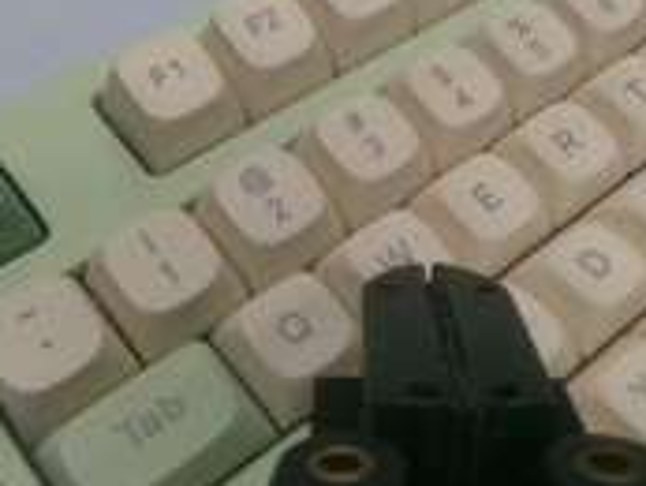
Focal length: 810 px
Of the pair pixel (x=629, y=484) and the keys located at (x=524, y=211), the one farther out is the keys located at (x=524, y=211).
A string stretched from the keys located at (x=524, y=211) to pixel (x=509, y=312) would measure 41 mm.
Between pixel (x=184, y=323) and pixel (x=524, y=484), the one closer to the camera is pixel (x=524, y=484).
